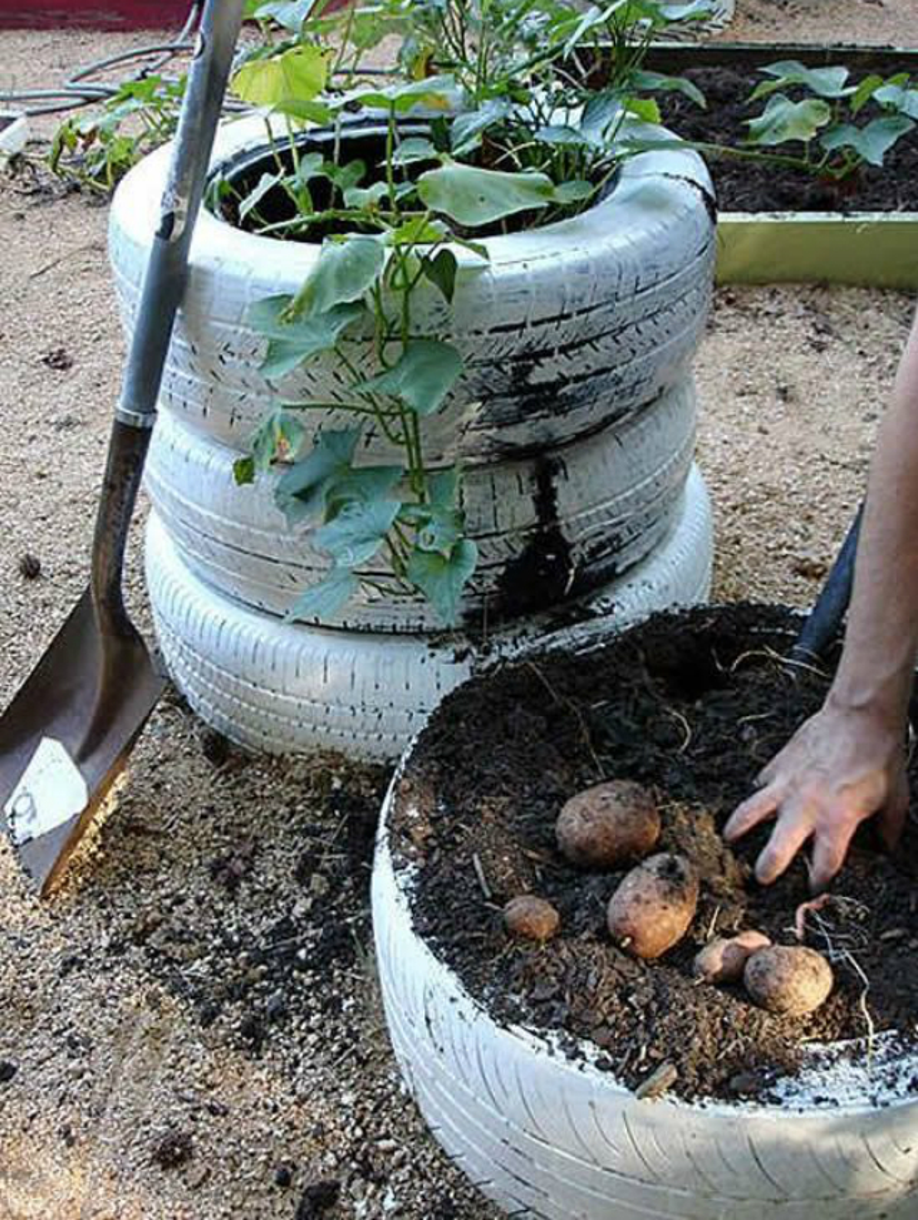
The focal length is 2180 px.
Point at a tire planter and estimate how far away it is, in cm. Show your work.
Position in the image: (507, 424)
Edges: (154, 609), (709, 294)
Size in the image = √((709 - 154)² + (609 - 294)²) = 638 px
True size ≈ 67.8 cm
Depth = focal length · true size / size in the image = 2180 · 67.8 / 638 = 231.7 cm
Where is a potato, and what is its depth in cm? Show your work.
Position in the image: (654, 906)
Edges: (627, 949), (683, 857)
Size in the image = √((683 - 627)² + (949 - 857)²) = 108 px
True size ≈ 9.4 cm
Depth = focal length · true size / size in the image = 2180 · 9.4 / 108 = 189.7 cm
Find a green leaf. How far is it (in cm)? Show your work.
Position in the image: (482, 193)
Edges: (418, 191), (554, 194)
Size in the image = √((554 - 418)² + (194 - 191)²) = 136 px
True size ≈ 12.7 cm
Depth = focal length · true size / size in the image = 2180 · 12.7 / 136 = 203.6 cm
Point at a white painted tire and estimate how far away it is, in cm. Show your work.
Position in the image: (505, 312)
Edges: (126, 316), (707, 303)
Size in the image = √((707 - 126)² + (316 - 303)²) = 581 px
True size ≈ 58.8 cm
Depth = focal length · true size / size in the image = 2180 · 58.8 / 581 = 220.6 cm
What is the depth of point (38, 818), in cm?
246.5
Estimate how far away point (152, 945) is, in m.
2.352
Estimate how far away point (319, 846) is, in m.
2.438
